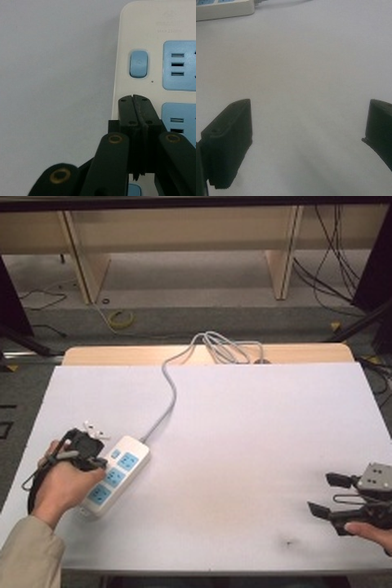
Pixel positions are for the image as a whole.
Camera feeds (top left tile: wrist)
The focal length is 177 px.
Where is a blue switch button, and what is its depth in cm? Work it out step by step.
Pixel: (139, 64)
Opposite edges: (137, 77), (139, 50)
Size in the image = √((139 - 137)² + (77 - 50)²) = 27 px
Real size ≈ 1.8 cm
Depth = focal length · real size / size in the image = 177 · 1.8 / 27 = 11.8 cm
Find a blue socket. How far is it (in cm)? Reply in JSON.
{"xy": [191, 131], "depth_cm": 10.4}
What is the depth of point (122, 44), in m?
0.12
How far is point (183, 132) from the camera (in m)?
0.10
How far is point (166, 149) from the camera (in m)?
0.06
